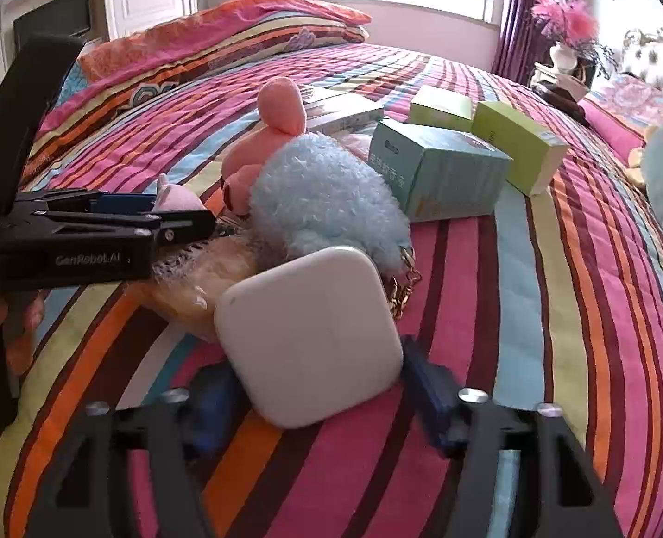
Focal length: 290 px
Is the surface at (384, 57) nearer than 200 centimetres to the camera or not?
Yes.
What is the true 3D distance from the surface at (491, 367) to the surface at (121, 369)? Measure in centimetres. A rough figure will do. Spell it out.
Eighteen centimetres.
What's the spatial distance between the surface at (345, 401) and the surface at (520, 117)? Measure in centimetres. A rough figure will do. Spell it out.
Twenty-seven centimetres.
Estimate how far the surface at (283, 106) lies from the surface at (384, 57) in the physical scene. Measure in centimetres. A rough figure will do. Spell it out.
Seventy-five centimetres.
